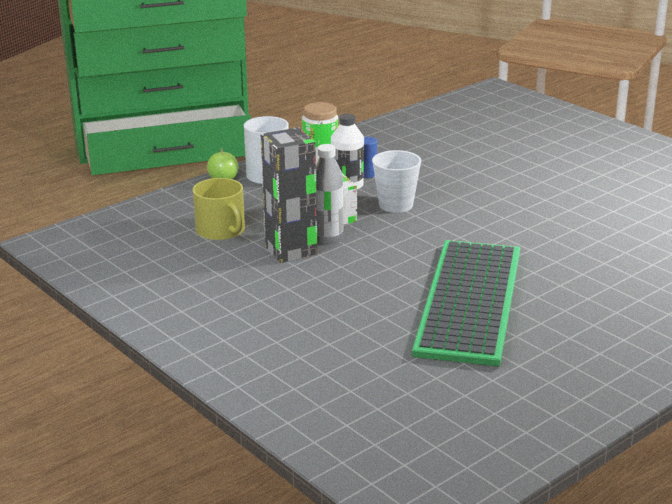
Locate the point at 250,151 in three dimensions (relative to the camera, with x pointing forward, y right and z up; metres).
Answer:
(2.278, -0.164, 0.193)

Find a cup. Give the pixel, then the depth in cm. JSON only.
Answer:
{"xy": [396, 179], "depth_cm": 213.8}

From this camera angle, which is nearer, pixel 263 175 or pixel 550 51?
pixel 263 175

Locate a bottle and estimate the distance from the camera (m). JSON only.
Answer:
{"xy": [329, 197], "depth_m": 2.030}

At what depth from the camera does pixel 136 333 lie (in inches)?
71.67

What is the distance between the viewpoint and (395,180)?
2.139m

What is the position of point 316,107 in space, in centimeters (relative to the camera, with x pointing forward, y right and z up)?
(231.7, -3.8, 28.3)

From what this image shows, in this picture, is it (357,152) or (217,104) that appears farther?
(217,104)

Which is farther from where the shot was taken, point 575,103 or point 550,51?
point 575,103

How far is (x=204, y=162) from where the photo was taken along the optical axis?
160.20 inches

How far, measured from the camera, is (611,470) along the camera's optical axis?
2585 millimetres

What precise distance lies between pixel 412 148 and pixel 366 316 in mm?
671

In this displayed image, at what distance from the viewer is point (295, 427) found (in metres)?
1.606

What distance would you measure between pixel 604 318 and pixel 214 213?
0.690m

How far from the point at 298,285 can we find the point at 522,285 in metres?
0.367

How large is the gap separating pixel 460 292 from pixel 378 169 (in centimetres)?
35.5

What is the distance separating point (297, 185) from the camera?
77.20 inches

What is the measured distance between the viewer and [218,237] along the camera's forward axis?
6.858 feet

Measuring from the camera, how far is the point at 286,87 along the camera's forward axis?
15.434ft
